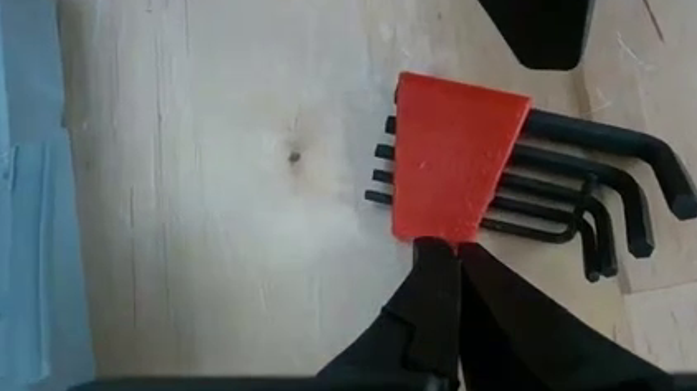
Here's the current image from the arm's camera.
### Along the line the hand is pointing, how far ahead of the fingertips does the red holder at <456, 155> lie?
About 0.5 inches

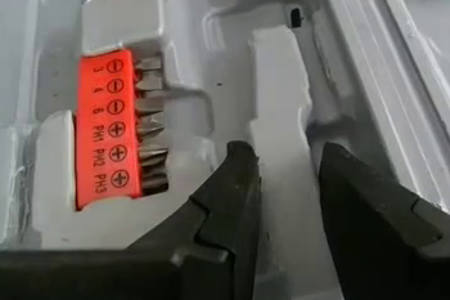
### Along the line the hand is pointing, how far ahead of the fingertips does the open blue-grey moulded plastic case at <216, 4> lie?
About 2.0 inches

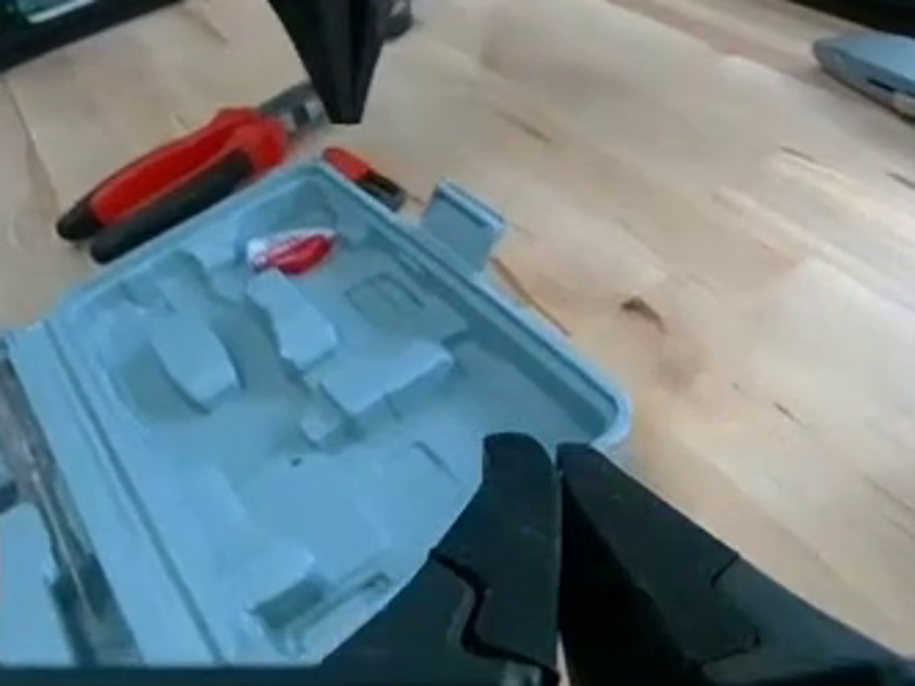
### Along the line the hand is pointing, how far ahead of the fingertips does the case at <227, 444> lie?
About 6.3 inches

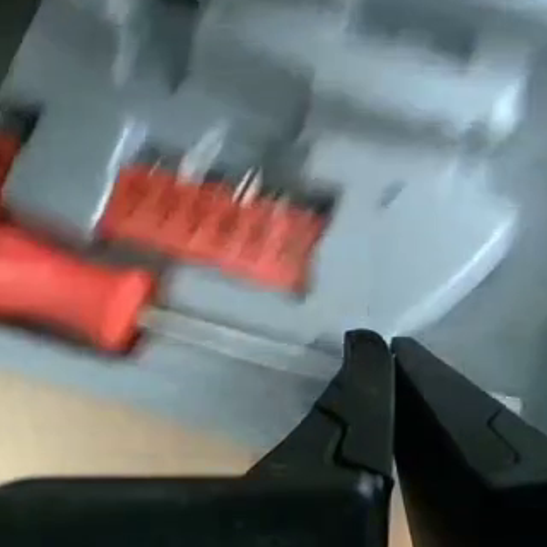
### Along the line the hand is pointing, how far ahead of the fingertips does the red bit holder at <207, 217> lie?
About 1.1 inches

